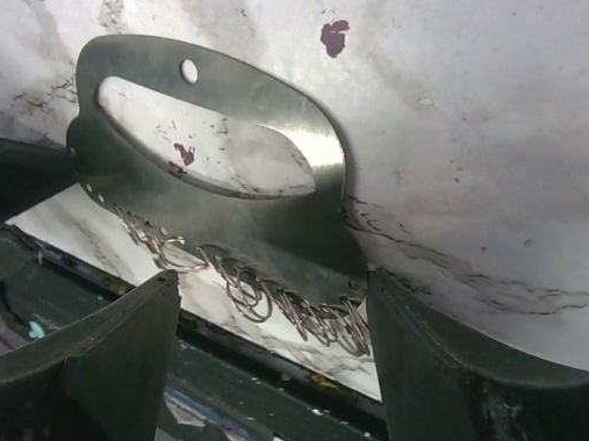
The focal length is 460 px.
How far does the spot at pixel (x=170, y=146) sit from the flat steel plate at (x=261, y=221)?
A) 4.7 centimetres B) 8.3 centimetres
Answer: A
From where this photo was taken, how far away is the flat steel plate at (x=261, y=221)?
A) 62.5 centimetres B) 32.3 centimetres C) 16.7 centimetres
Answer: C
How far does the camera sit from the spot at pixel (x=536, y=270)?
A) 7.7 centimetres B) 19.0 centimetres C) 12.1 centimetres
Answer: C
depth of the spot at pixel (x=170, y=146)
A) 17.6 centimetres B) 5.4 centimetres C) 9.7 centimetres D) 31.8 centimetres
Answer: A
